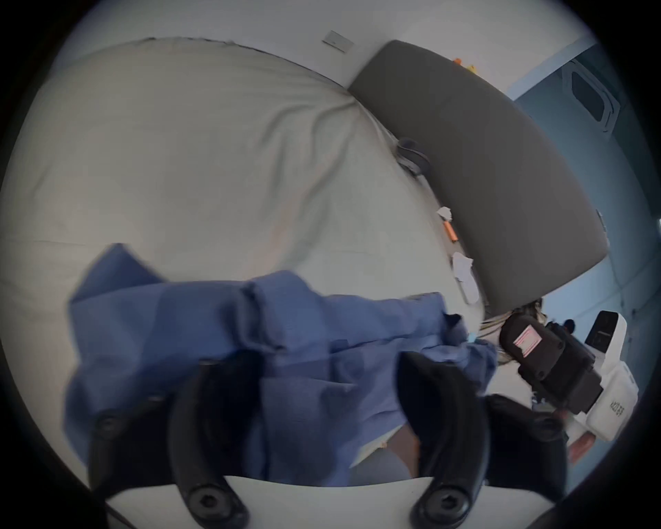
1. How far is the point at (x=384, y=187) from the point at (x=466, y=181)? (Unit: centimetres)
39.4 cm.
2. So how far away from us is the point at (x=462, y=310) in this picture? (Unit: centimetres)
36.9 cm.
3. How far away from the viewer does the point at (x=243, y=204) sit? (Unit: centimetres)
16.5 cm.
4. From the camera, how far is the point at (x=322, y=218)? (Unit: centimetres)
21.7 cm.
